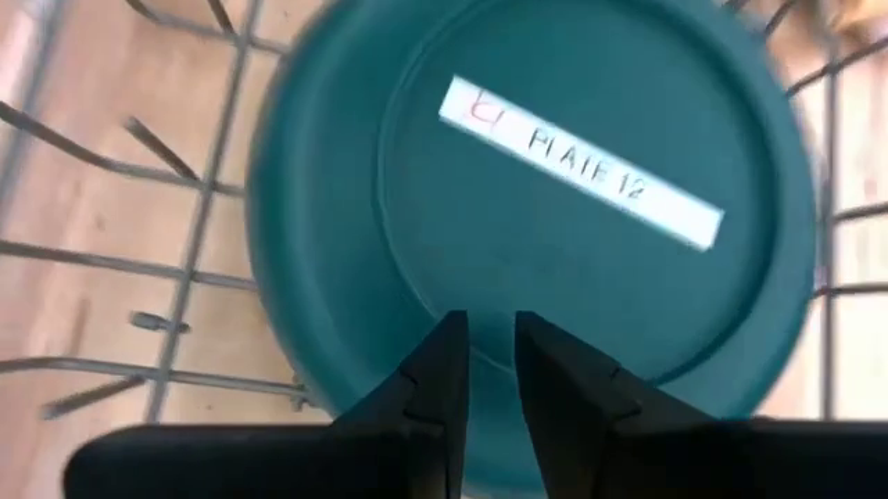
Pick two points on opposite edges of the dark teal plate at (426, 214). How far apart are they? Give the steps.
Physical size ≈ 17.7 cm
Edges: (251, 247), (813, 247)
Size in pixels = 813 − 251 = 562 px
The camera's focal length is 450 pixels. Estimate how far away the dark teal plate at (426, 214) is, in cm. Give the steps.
Depth = focal length × physical size / size in pixels = 450 × 17.7 / 562 = 14.2 cm
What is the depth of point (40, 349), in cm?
17.5
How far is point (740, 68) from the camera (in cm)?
15.0
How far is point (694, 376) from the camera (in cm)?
13.1
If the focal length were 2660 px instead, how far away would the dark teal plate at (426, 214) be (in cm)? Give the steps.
Depth = focal length × physical size / size in pixels = 2660 × 17.7 / 562 = 83.8 cm
